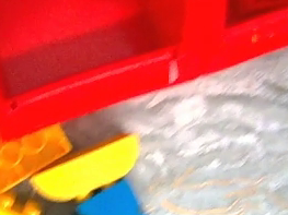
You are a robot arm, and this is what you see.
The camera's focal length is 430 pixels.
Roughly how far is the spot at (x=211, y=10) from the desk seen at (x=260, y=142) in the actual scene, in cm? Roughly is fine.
Roughly 11 centimetres
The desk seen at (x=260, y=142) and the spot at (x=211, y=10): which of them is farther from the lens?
The desk seen at (x=260, y=142)
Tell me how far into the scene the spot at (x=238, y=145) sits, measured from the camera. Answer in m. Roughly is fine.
Roughly 0.30 metres
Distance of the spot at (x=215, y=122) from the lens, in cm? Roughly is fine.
Roughly 29 centimetres
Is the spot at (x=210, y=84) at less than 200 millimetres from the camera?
No
